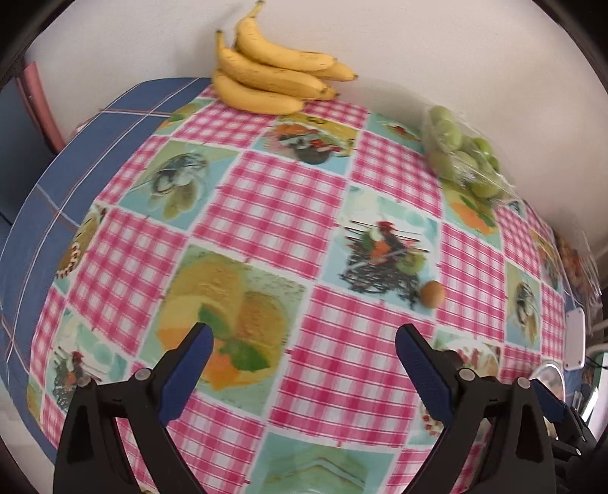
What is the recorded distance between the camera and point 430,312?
199 millimetres

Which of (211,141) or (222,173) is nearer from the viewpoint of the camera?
(222,173)

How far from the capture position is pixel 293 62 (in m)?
0.235

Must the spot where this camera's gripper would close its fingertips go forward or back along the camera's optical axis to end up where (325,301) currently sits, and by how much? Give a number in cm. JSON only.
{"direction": "forward", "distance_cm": 6.4}

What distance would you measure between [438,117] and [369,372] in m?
0.337

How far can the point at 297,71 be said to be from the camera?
0.809 feet

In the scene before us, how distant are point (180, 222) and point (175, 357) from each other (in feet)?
0.553

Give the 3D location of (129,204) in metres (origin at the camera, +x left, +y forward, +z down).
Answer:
(0.200, 0.208, -0.065)

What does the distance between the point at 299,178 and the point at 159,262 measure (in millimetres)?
169

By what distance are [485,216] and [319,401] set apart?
0.331 m

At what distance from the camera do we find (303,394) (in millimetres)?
161

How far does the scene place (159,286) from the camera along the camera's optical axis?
0.180 metres

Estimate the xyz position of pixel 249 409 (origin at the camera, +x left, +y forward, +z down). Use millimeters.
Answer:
(41, 151, 115)

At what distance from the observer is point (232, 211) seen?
0.218m

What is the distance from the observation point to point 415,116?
1.034ft

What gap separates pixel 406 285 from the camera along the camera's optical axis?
208 mm

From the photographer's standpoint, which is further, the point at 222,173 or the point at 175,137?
the point at 175,137

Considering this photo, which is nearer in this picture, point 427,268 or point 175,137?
point 427,268

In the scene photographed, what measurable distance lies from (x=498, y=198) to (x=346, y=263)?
282mm

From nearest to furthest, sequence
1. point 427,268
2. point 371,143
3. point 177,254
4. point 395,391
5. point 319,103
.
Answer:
point 395,391 → point 177,254 → point 427,268 → point 371,143 → point 319,103

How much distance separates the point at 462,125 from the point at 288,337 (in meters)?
0.386

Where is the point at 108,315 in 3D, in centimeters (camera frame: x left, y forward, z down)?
(18.5, 16.0, 5.1)

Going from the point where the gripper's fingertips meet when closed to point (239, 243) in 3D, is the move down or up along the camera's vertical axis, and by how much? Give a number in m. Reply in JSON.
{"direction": "up", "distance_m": 0.051}

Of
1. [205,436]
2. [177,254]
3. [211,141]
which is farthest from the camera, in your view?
[211,141]

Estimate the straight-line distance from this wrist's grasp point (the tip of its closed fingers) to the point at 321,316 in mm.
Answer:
61

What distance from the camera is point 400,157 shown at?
28.8 cm

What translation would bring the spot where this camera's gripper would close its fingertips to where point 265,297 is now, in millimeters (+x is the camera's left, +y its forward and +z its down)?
(30, 59, -5)
